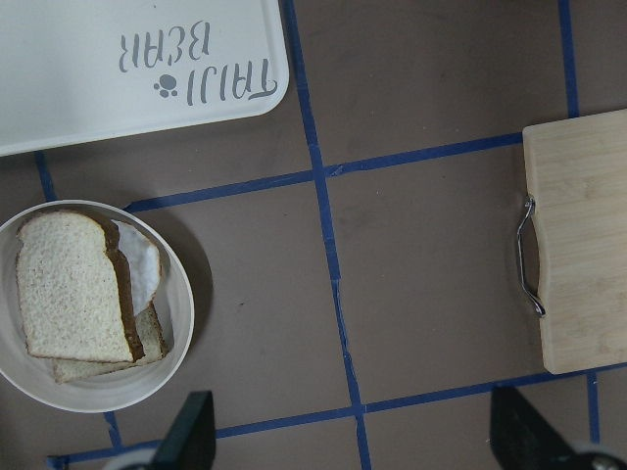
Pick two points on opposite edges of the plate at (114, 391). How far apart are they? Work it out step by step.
True size ≈ 19.7 cm
Edges: (96, 203), (96, 411)
Size in pixels = 411 - 203 = 208 px
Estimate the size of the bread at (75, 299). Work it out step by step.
True size ≈ 13.4 cm
Edges: (61, 210), (86, 361)
Size in pixels = √((86 - 61)² + (361 - 210)²) = 153 px
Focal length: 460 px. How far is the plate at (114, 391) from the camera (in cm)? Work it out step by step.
Distance = focal length × true size / size in pixels = 460 × 19.7 / 208 = 43.6 cm
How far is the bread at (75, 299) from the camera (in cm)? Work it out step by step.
Distance = focal length × true size / size in pixels = 460 × 13.4 / 153 = 40.3 cm
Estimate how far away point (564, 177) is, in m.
0.406
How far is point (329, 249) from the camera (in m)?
0.429
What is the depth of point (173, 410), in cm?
45.5
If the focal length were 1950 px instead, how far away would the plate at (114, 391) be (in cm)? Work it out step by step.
Distance = focal length × true size / size in pixels = 1950 × 19.7 / 208 = 184.7 cm
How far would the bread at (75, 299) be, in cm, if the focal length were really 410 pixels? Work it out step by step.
Distance = focal length × true size / size in pixels = 410 × 13.4 / 153 = 35.9 cm
